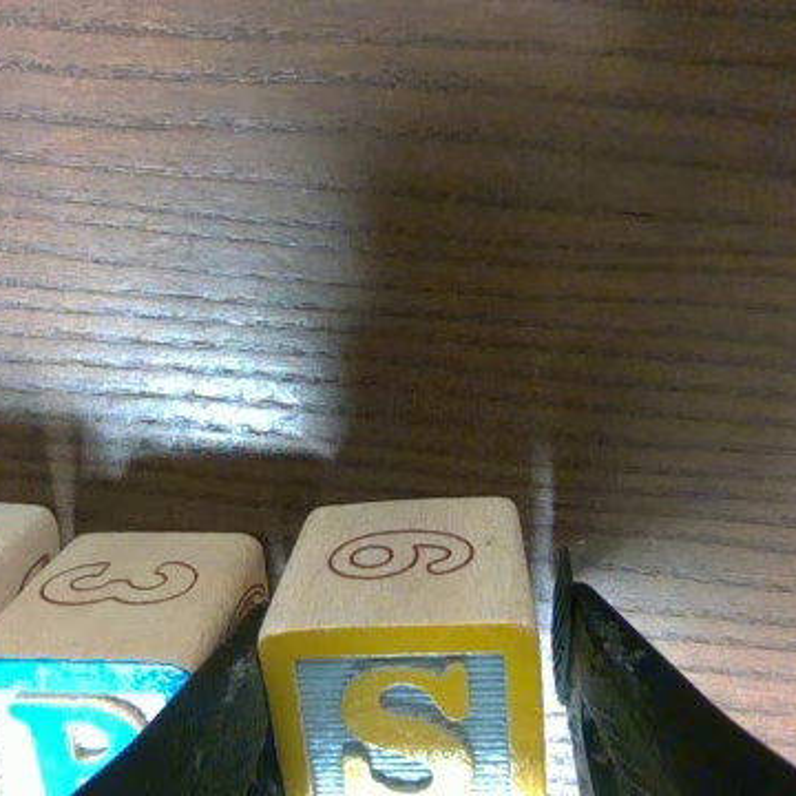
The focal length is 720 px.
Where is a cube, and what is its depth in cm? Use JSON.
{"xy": [399, 637], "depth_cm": 7.6}
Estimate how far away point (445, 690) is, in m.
0.078
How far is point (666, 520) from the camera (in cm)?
10.0
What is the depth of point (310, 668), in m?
0.078
